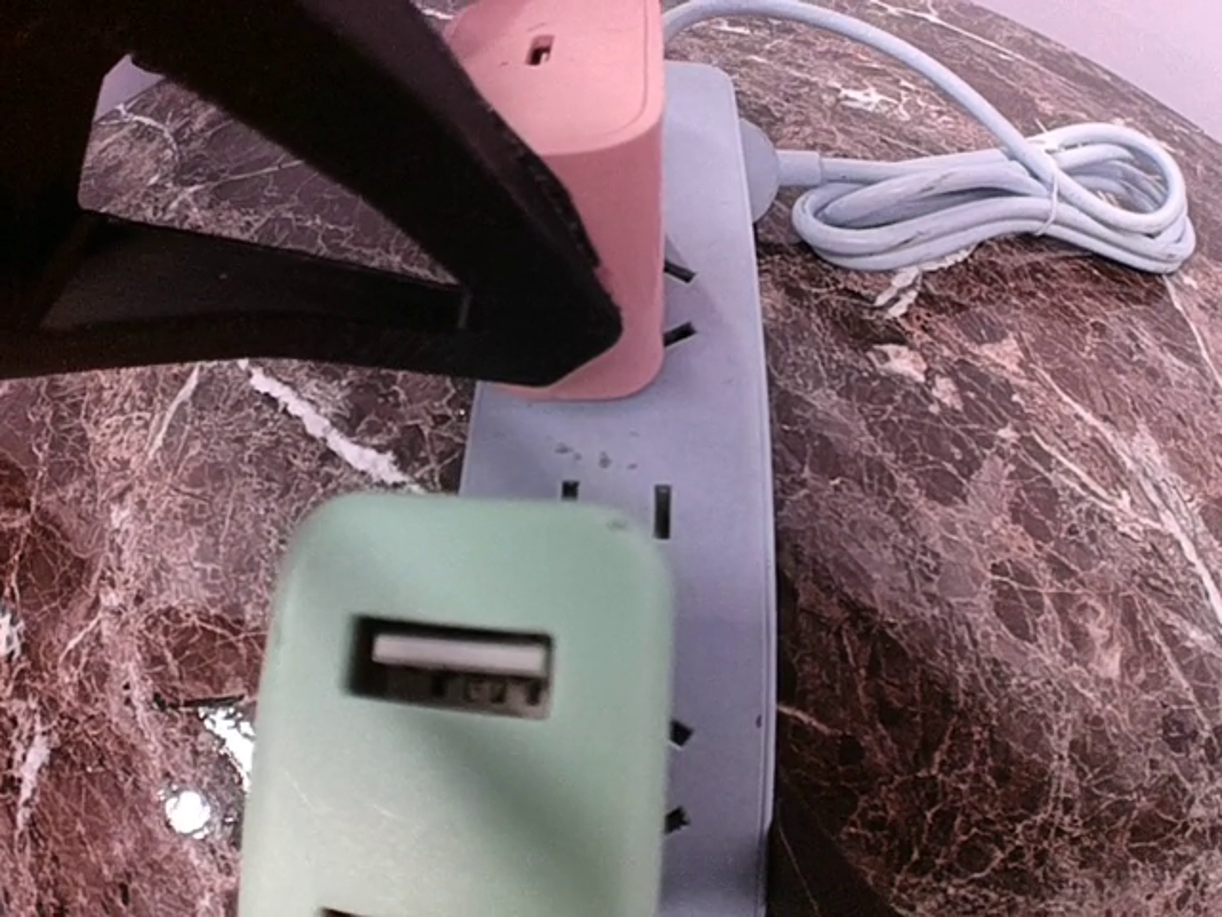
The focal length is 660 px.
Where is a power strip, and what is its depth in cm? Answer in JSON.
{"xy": [676, 457], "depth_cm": 9.0}
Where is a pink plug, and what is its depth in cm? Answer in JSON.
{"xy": [566, 67], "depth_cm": 6.1}
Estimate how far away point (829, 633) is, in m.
0.125
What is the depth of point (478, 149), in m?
0.047
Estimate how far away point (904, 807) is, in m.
0.074
